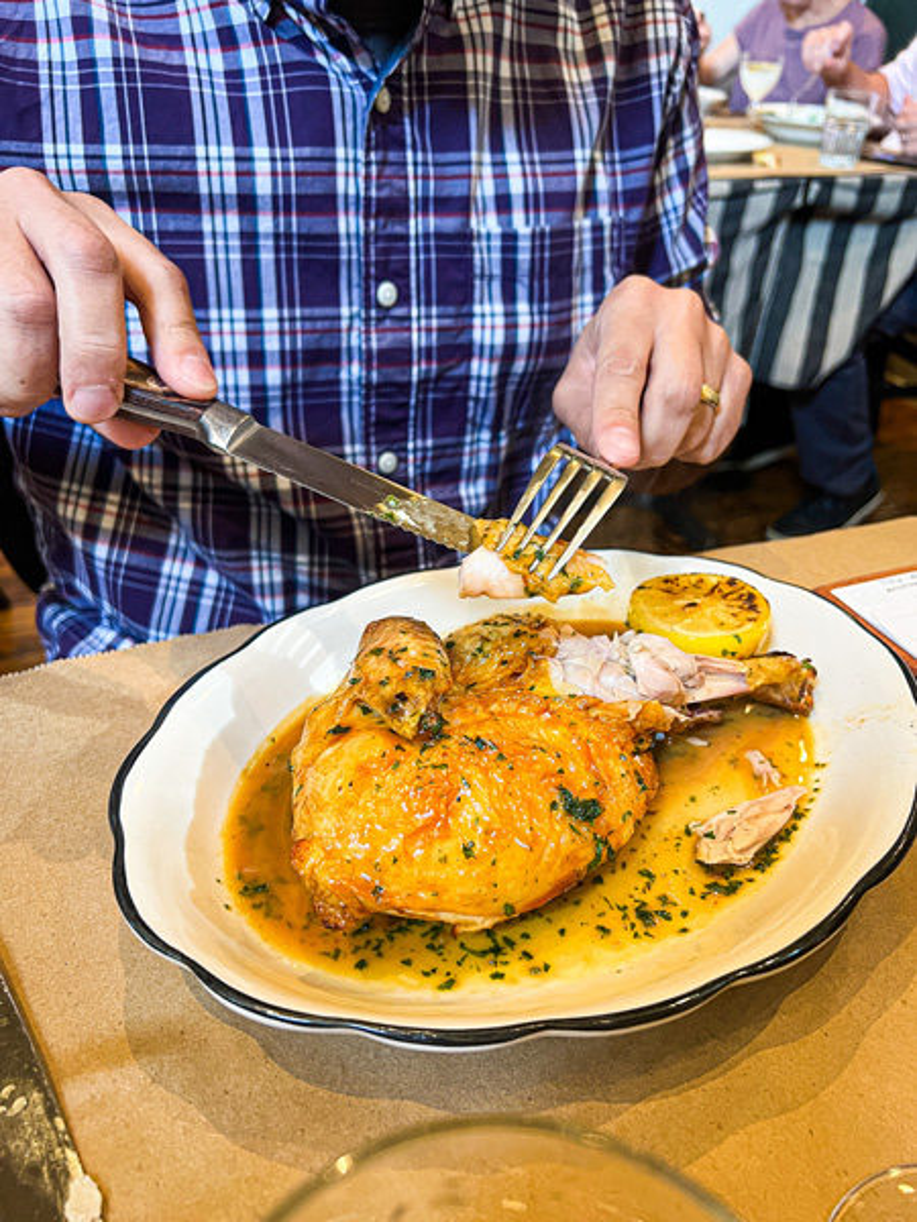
<question>Which of the charred lemon slice near [702, 614] or the silver table knife near [294, 461] is the shorter distance from the camera?</question>
<answer>silver table knife</answer>
<question>For the carved chicken meat near [492, 762], is its width over 200 millimeters?</question>
<answer>No.</answer>
<question>Which is farther from the spot the photo was taken from, the metal fork near [579, 497] or the drinking glass near [846, 127]?</question>
<answer>drinking glass</answer>
